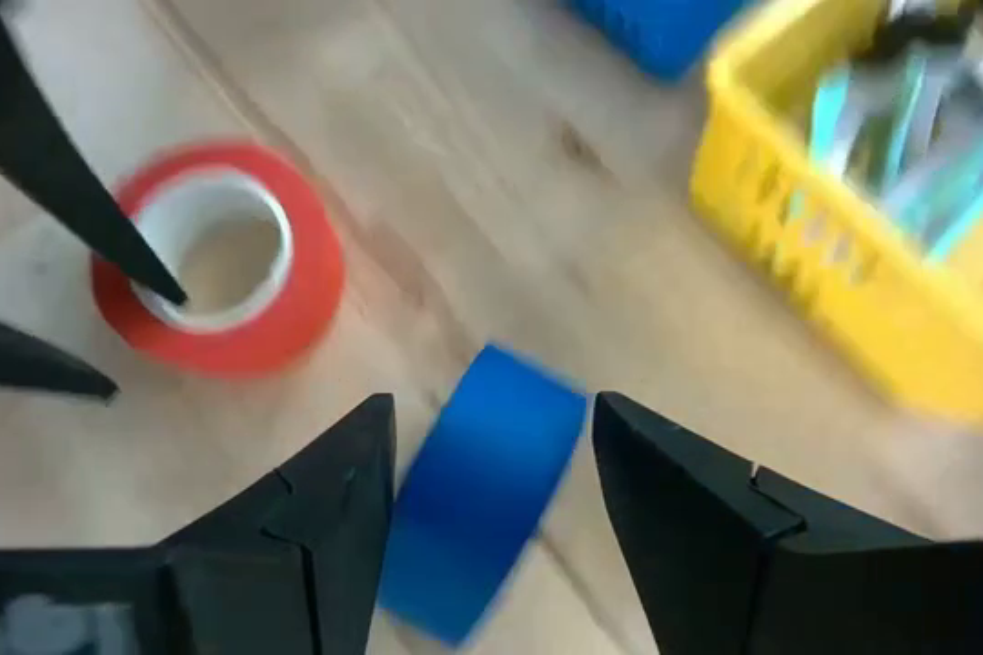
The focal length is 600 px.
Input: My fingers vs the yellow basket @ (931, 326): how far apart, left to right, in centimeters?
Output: Estimate: 9.2 cm to the right.
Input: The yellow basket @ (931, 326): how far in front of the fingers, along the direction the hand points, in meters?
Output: Still 0.023 m.
